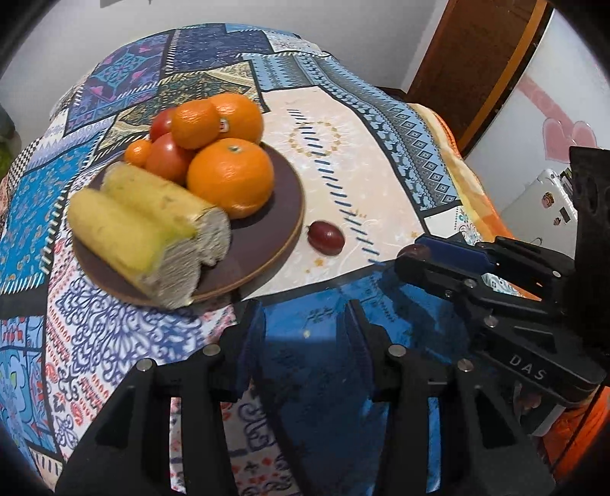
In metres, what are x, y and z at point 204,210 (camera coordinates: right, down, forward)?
(-0.056, -0.020, 0.121)

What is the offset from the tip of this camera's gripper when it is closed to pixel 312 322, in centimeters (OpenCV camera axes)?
(0.4, 1.3, 1.0)

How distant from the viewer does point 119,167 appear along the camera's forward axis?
12.4cm

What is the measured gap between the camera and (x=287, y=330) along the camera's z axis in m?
0.135

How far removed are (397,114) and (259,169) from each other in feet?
0.660

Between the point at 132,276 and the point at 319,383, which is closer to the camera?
the point at 132,276

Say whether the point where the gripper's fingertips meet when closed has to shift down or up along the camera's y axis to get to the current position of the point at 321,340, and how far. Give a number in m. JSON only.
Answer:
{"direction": "down", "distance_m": 0.022}

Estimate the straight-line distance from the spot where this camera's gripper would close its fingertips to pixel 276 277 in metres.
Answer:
0.032

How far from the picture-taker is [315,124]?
0.230m

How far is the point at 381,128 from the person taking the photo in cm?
22.6

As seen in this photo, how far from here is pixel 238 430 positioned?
0.296 ft

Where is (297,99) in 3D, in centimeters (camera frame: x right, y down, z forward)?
(-1.2, -19.7, 27.2)

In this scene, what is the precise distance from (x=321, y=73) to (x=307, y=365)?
420 mm

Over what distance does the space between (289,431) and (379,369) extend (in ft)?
0.232

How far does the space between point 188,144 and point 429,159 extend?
24.0cm

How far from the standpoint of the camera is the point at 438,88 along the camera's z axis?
1.369 meters

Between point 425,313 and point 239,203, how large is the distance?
0.154m

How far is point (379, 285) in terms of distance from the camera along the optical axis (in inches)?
6.37

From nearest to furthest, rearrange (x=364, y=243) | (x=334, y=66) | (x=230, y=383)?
(x=230, y=383), (x=364, y=243), (x=334, y=66)

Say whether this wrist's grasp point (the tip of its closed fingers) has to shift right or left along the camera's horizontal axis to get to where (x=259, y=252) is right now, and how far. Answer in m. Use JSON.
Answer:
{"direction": "left", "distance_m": 0.029}

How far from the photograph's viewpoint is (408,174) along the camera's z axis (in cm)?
21.3

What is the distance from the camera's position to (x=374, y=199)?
0.655 ft

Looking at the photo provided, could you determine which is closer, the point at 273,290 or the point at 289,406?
the point at 289,406

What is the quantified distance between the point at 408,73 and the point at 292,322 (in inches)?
91.67

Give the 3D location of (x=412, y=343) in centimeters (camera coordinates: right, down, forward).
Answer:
(7.3, 6.7, 14.0)

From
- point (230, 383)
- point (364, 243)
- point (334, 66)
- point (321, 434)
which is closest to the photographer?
point (230, 383)

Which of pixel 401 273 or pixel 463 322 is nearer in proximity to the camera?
pixel 463 322
